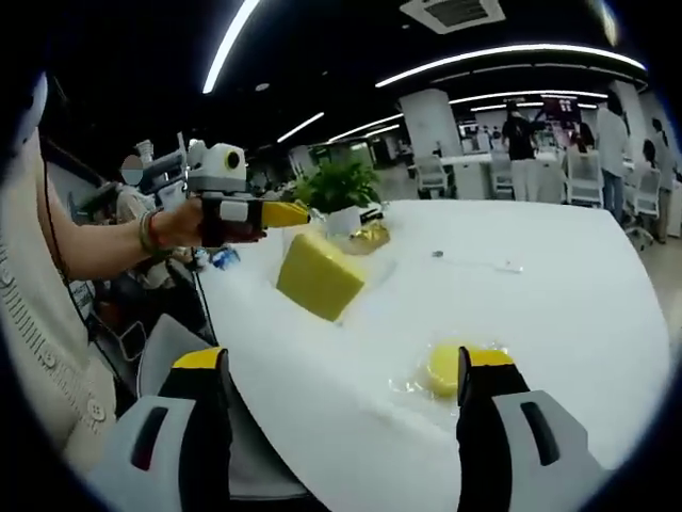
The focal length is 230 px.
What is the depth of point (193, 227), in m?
0.246
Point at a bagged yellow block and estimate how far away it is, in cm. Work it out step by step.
Location: (320, 276)
Endpoints: (286, 255), (351, 299)
Apparent span = √((351 − 286)² + (299 − 255)²) = 78 px
True span ≈ 8.6 cm
Distance = focal length × true span ÷ apparent span = 230 × 8.6 ÷ 78 = 25.4 cm
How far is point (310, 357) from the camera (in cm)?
39.9
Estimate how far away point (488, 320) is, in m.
0.339
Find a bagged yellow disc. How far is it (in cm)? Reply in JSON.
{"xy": [440, 368], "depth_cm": 25.8}
